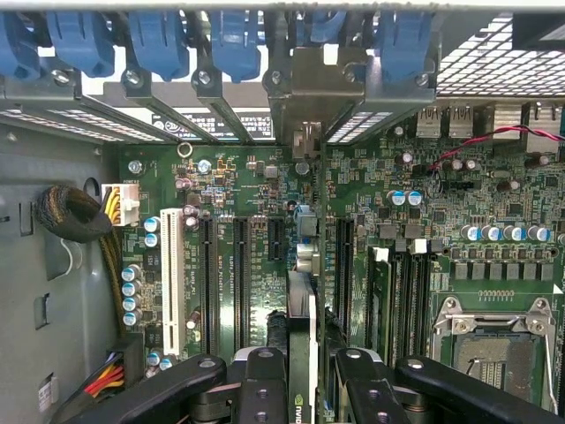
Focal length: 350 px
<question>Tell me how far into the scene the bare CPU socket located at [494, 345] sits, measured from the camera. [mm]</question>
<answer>The estimated depth of the bare CPU socket located at [494, 345] from the camera is 214 millimeters.</answer>
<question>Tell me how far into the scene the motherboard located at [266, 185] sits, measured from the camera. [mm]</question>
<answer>The estimated depth of the motherboard located at [266, 185] from the camera is 208 millimeters.</answer>
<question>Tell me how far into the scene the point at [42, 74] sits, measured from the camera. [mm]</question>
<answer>The estimated depth of the point at [42, 74] from the camera is 96 millimeters.</answer>
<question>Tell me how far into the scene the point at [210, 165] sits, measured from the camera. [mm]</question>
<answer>The estimated depth of the point at [210, 165] from the camera is 208 millimeters.</answer>
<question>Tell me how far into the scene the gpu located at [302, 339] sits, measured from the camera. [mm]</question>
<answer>The estimated depth of the gpu located at [302, 339] from the camera is 131 millimeters.</answer>
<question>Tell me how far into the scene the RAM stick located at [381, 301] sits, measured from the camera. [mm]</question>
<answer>The estimated depth of the RAM stick located at [381, 301] from the camera is 195 millimeters.</answer>
